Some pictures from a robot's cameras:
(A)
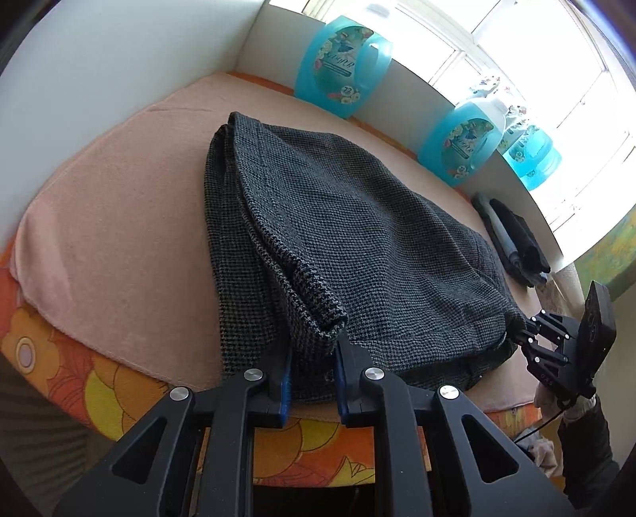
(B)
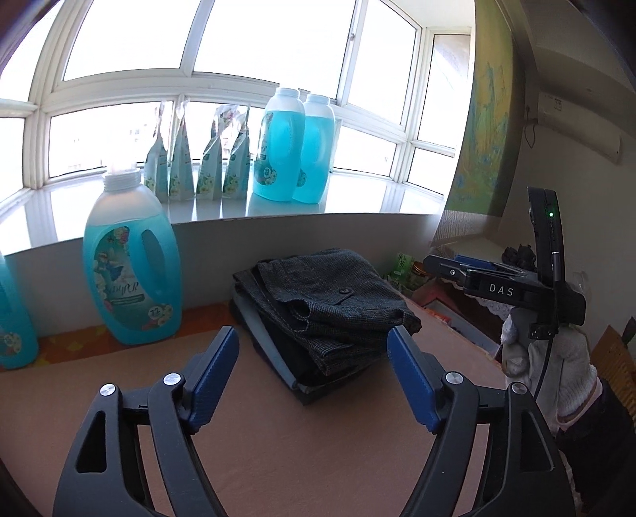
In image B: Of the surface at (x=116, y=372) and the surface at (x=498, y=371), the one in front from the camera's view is the surface at (x=116, y=372).
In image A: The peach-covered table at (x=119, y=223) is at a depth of 5 in.
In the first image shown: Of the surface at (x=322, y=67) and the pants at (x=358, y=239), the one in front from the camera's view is the pants at (x=358, y=239).
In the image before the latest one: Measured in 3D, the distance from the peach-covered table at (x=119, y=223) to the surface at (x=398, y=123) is 23 in.
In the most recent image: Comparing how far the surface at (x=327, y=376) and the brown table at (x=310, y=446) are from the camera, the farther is the surface at (x=327, y=376).
